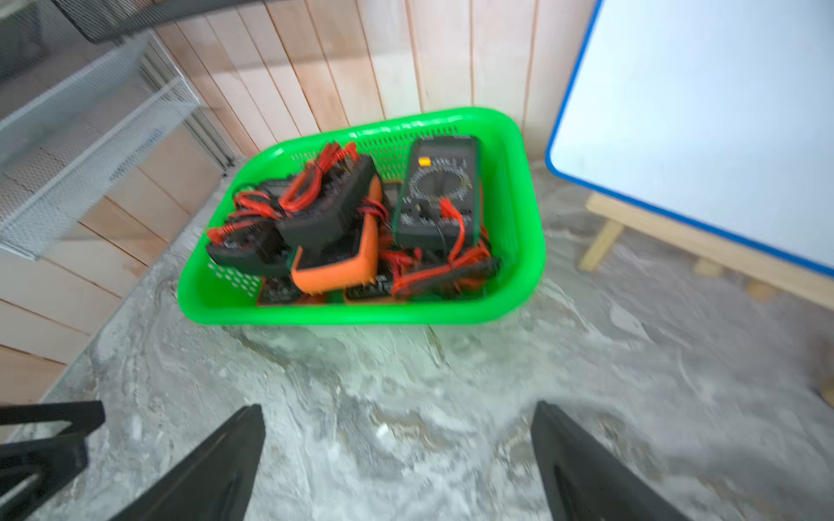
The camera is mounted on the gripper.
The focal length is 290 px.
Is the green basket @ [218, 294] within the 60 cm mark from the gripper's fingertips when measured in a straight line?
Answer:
yes
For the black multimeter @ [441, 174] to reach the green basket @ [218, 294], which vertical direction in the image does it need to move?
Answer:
down
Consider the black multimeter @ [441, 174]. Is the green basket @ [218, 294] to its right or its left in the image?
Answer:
left
